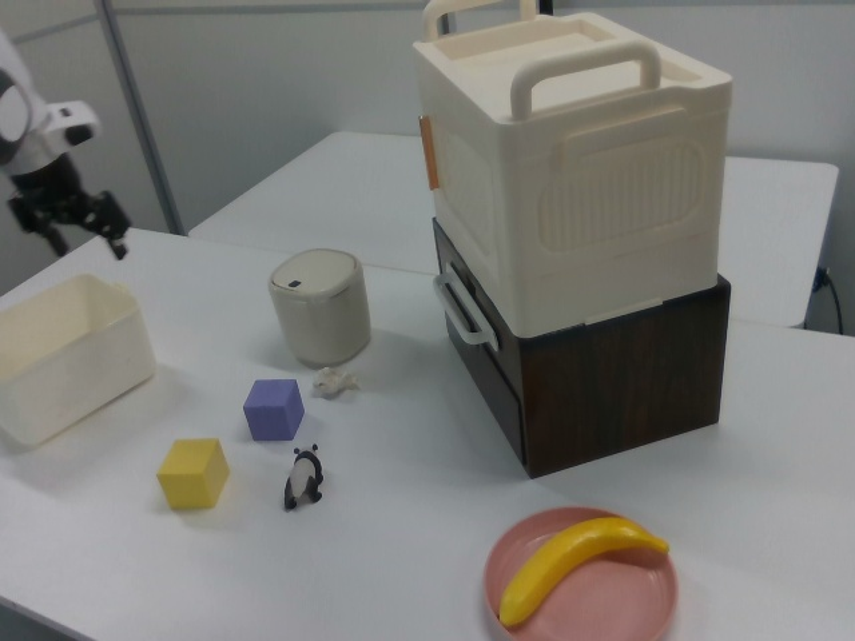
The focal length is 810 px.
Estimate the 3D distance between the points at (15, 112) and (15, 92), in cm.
2.3
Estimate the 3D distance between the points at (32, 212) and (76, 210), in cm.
9.7
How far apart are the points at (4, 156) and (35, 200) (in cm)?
14.5
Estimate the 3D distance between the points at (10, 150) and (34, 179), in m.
0.119
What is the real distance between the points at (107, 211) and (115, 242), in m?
0.057
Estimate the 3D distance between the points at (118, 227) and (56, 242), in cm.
12.3
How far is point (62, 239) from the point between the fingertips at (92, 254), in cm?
4.8
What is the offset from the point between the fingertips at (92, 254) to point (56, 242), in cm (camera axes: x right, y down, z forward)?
-4.6, -1.6, -0.8
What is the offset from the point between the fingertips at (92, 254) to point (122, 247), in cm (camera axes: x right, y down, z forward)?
5.1, -0.7, -2.9
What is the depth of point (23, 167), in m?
0.953
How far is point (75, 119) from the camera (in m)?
0.970
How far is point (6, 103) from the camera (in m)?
0.850
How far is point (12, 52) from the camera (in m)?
0.897
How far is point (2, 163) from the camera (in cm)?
86.4
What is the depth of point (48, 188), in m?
0.989
